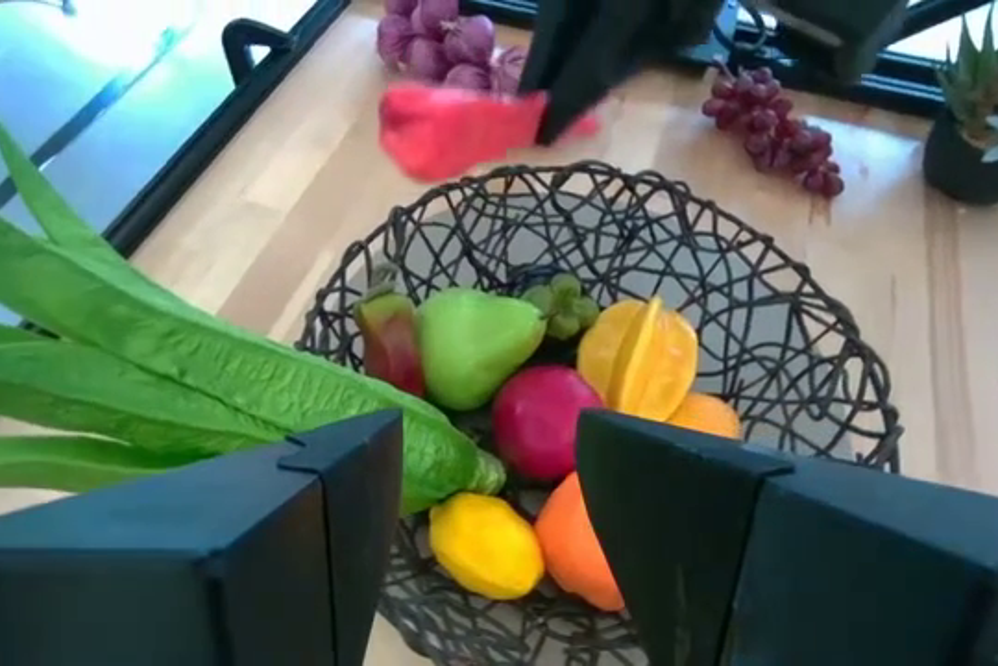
Q: After swapping the positions of the succulent @ 980,74 and the green pear @ 479,333 in an editor, which side of the green pear @ 479,333 is the succulent @ 980,74 on, right or left? Return JSON.
A: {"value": "left"}
Q: Swinging the camera right or left would put the succulent @ 980,74 farther from the centre of view. Which is it? Return JSON.
A: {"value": "left"}
